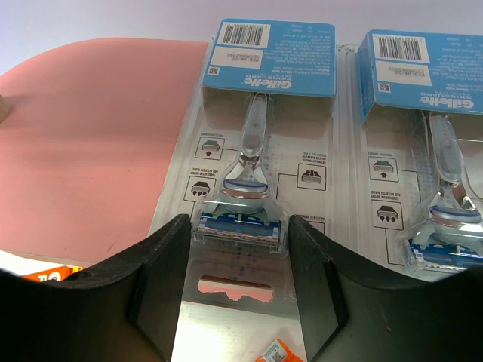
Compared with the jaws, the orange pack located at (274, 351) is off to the right.
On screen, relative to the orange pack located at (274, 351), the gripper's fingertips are higher.
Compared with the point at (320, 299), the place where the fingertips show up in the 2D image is higher.
